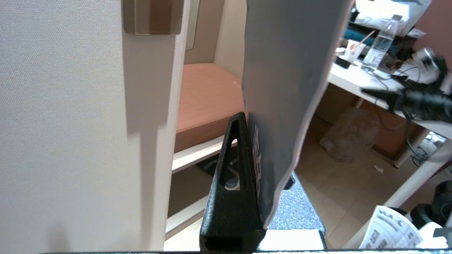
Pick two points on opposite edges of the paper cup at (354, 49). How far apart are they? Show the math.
Physical span ≈ 9.4 cm
Edges: (351, 62), (357, 41)
Span in pixels = √((357 − 351)² + (62 − 41)²) = 22 px
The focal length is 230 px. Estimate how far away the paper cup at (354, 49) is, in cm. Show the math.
Depth = focal length × physical span ÷ span in pixels = 230 × 9.4 ÷ 22 = 98.3 cm
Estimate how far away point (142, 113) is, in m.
0.37
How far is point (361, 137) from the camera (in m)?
1.62
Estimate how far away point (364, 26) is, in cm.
112.8
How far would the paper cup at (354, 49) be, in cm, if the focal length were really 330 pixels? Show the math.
Depth = focal length × physical span ÷ span in pixels = 330 × 9.4 ÷ 22 = 141.0 cm
